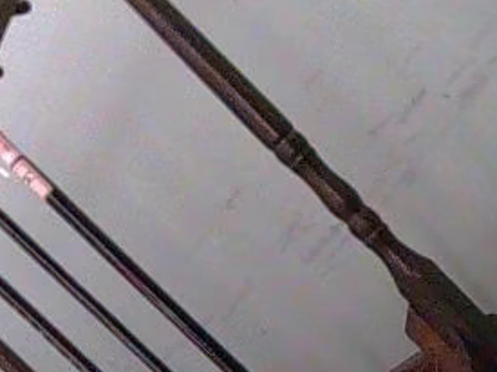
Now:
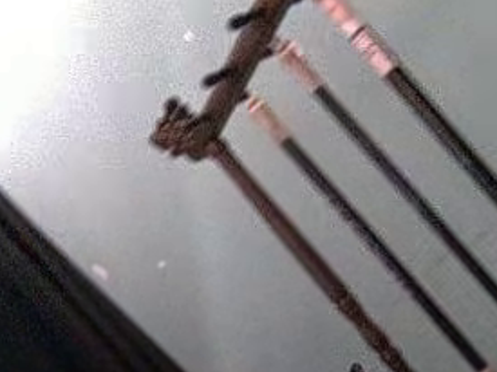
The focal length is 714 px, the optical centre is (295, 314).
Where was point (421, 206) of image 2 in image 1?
[99, 311]
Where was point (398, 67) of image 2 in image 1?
[54, 191]
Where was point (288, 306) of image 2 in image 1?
out of view
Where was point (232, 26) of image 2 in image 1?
out of view
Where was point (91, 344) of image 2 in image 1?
out of view
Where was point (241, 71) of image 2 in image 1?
out of view
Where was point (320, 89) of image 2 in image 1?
out of view
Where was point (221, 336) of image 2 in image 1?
out of view
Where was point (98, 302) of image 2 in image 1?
out of view
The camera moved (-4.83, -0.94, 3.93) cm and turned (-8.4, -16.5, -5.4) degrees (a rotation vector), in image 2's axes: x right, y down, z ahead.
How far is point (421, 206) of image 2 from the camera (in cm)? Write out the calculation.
Match in image 1: (99, 311)
Lens distortion: small
Corrected for the turn = (99, 311) rotated by (8.4, 16.5, 5.4) degrees = (314, 198)
Disparity in x = 314 - 421 = -107 px
Pixels from centre = 314 - 295 = 19 px
Depth = (focal length × move right - pixels from centre × move ahead) / disparity = (714 × (-4.83) - 19 × 3.93) / (-107) = (-3448.62 - 74.67) / (-107) = -3523.29 / (-107) = 32.9 cm
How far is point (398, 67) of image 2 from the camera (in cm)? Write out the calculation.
Match in image 1: (54, 191)
Lens distortion: small
Corrected for the turn = (54, 191) rotated by (8.4, 16.5, 5.4) degrees = (281, 76)
Disparity in x = 281 - 398 = -117 px
Pixels from centre = 281 - 295 = -14 px
Depth = (focal length × move right - pixels from centre × move ahead) / disparity = (714 × (-4.83) - (-14) × 3.93) / (-117) = (-3448.62 - (-55.02)) / (-117) = -3393.6 / (-117) = 29.0 cm
